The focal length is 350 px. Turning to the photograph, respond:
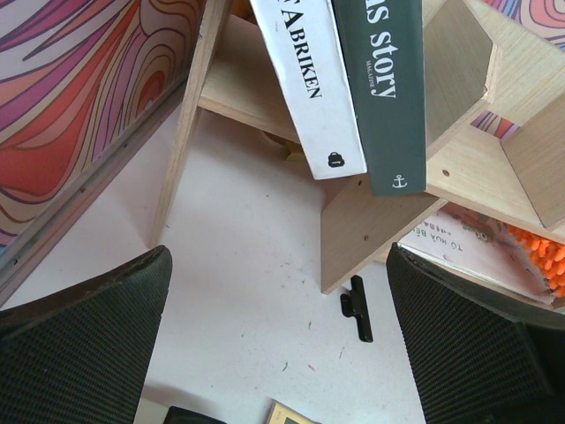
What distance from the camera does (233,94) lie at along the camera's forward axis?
10.68 inches

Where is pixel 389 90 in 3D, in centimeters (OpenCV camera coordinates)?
(6.0, -6.8, 19.3)

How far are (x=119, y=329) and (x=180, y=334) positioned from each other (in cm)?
32.0

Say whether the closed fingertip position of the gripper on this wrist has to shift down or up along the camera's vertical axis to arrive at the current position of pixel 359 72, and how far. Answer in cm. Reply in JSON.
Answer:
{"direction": "up", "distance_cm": 9.3}

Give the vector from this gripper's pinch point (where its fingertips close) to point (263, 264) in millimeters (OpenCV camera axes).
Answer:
(-26, 57, 346)

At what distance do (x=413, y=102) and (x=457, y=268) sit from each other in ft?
1.06

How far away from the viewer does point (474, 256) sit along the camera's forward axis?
1.541 feet

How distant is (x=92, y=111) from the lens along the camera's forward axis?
460mm

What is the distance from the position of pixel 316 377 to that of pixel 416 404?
0.15 metres

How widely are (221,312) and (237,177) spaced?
22.7 centimetres

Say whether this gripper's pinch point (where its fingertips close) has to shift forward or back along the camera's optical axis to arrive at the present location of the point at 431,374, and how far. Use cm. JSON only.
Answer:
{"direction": "back", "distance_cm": 4.4}

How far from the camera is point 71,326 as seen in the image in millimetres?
79

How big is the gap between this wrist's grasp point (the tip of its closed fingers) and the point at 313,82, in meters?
0.10

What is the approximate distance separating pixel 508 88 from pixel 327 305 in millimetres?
350

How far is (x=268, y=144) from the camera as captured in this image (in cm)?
64.5

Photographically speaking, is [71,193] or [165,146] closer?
[71,193]

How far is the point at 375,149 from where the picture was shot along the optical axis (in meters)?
0.23

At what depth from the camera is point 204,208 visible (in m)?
0.51

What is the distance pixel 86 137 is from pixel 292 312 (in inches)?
14.64

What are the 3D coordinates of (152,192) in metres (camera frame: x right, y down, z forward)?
(-0.184, -0.028, 0.489)

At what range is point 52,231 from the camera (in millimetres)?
449

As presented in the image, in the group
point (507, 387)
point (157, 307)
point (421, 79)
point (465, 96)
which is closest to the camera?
point (507, 387)

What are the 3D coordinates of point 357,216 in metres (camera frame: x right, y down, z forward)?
(0.103, 0.007, 0.481)

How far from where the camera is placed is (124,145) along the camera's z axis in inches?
22.76

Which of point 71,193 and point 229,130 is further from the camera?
point 229,130

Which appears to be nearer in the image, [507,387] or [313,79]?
[507,387]

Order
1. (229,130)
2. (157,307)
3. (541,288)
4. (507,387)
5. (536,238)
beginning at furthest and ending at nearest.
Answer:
(229,130)
(541,288)
(536,238)
(157,307)
(507,387)
